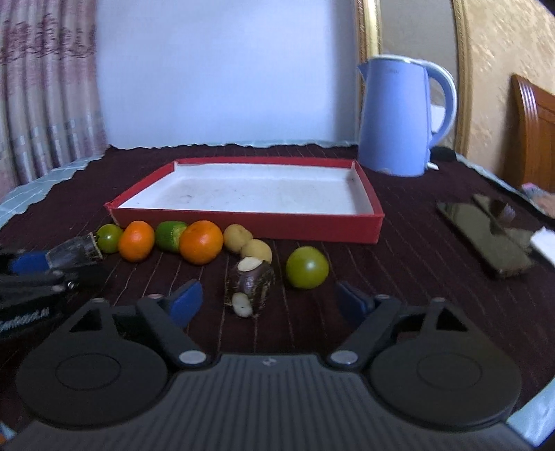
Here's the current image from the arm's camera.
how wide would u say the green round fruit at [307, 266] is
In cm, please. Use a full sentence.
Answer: Measured across, the green round fruit at [307, 266] comes to 3.4 cm.
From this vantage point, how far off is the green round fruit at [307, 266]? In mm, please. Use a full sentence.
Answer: Measured from the camera, the green round fruit at [307, 266] is 190 mm away.
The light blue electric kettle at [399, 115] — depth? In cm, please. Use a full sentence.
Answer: From where the picture was taken, the light blue electric kettle at [399, 115] is about 40.3 cm away.
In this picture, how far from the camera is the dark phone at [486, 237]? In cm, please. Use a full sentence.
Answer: The camera is separated from the dark phone at [486, 237] by 22.3 cm.
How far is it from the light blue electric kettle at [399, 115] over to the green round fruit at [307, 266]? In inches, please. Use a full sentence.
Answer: The Euclidean distance from the light blue electric kettle at [399, 115] to the green round fruit at [307, 266] measures 14.9 in.
